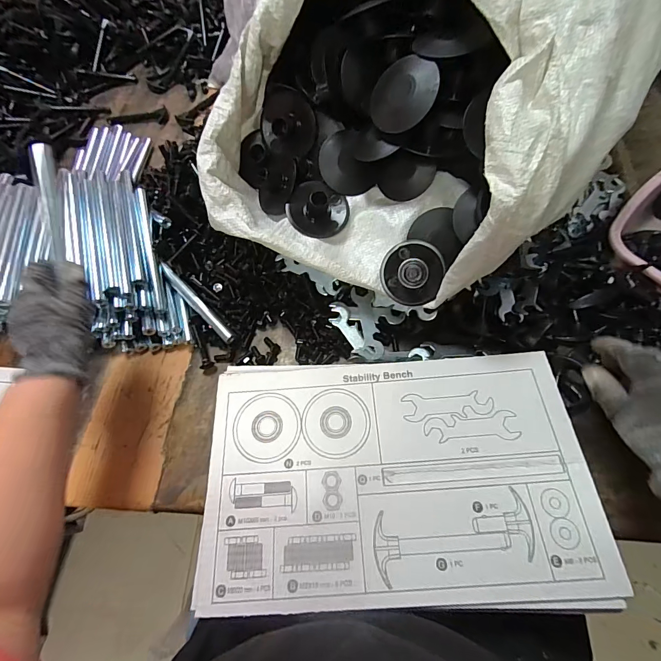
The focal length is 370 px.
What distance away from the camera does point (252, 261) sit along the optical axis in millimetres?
485

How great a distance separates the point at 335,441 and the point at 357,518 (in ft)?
0.242

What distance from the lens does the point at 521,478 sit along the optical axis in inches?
13.90

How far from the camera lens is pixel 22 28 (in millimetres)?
816

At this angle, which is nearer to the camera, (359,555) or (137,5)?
(359,555)

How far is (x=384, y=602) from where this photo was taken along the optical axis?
1.028 feet

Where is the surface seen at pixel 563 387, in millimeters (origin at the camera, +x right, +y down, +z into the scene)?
(265, 65, 417)

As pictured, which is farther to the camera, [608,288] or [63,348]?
[608,288]

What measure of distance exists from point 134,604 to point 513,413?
1.009 metres

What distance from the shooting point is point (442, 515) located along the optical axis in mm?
344

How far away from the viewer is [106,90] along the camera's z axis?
2.665 feet

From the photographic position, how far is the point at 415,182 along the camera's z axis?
412mm

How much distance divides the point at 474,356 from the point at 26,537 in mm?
440

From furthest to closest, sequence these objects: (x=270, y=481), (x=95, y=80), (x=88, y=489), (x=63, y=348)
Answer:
1. (x=95, y=80)
2. (x=88, y=489)
3. (x=270, y=481)
4. (x=63, y=348)

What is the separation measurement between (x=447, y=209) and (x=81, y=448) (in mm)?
496

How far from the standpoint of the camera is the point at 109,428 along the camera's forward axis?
443mm

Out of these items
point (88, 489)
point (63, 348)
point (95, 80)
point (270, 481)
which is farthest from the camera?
point (95, 80)

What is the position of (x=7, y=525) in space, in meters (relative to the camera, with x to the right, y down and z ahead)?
(-0.230, 0.139, 0.260)

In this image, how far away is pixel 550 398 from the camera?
38.7cm

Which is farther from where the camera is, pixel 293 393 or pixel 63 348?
pixel 293 393

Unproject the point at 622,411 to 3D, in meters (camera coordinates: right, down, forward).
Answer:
(0.242, 0.067, 0.303)

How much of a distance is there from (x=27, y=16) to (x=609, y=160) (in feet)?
4.050

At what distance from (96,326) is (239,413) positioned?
226mm
